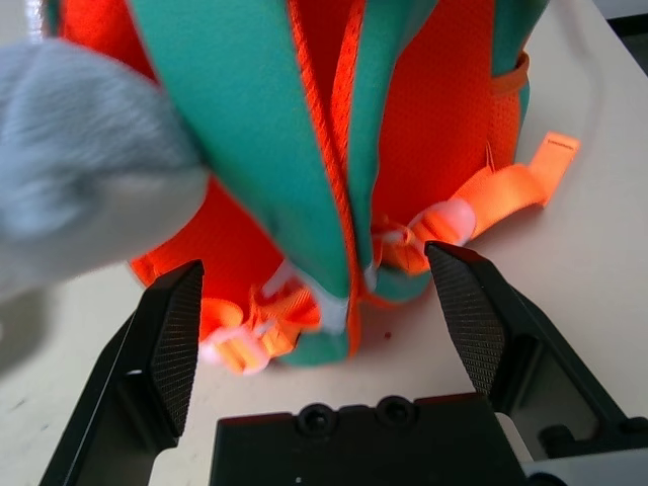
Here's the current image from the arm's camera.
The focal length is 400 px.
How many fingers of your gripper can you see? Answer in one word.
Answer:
Two
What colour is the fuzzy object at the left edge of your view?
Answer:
It is grey-blue on top and whitish underneath.
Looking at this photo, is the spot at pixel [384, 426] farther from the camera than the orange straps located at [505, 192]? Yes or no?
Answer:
no
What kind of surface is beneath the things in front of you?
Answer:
They are on a flat, pale surface that looks like a tabletop.
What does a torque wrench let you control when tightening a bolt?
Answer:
How much turning force is applied
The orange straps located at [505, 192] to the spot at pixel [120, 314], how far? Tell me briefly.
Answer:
Best guess: 31.1cm.
